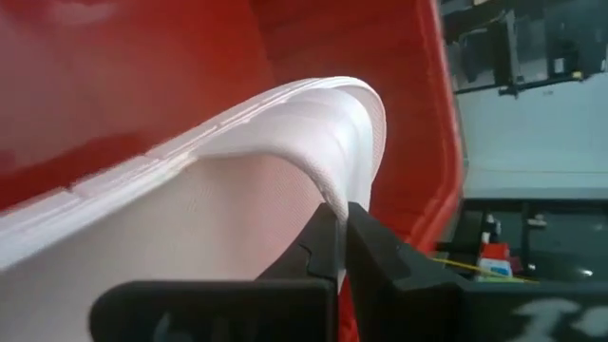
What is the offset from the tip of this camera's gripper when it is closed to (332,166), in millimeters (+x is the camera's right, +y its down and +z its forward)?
(0, -19, 7)

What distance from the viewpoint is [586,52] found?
2.213 m

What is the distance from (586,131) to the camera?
3.521 metres

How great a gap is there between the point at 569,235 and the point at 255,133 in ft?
16.600

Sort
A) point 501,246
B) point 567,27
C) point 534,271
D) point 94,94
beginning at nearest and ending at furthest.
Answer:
point 94,94 < point 501,246 < point 567,27 < point 534,271

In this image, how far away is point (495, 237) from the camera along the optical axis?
7.059 feet

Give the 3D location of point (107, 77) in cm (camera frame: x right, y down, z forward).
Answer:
(-16.7, -7.8, 26.1)

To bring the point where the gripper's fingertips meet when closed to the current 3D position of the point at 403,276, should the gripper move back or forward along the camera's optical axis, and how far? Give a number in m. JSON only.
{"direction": "back", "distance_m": 0.051}

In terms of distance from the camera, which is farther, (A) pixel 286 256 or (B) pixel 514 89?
(B) pixel 514 89

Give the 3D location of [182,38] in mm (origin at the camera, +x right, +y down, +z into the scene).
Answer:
(-123, -133, 312)

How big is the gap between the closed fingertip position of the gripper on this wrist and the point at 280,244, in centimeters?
5.8

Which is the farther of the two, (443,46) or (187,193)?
(443,46)

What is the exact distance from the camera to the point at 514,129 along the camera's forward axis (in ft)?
12.736

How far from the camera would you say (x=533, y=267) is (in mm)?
3613

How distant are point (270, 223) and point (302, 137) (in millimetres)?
58

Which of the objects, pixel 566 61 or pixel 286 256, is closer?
pixel 286 256

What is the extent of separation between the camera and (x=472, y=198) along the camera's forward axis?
14.887ft

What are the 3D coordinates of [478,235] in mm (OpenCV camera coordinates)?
(1216, 459, 2142)

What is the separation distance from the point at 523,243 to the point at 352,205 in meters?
4.805

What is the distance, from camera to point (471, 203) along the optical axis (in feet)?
14.899

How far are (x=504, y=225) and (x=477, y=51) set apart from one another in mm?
2603

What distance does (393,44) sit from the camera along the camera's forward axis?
0.299m

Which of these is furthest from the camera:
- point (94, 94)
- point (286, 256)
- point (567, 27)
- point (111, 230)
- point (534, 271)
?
point (534, 271)

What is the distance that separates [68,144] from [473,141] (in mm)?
4700

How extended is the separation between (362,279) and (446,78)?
0.904ft

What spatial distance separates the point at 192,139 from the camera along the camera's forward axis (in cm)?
12.0

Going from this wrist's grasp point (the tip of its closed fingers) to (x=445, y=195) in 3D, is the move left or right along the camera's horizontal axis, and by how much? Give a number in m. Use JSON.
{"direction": "right", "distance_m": 0.124}
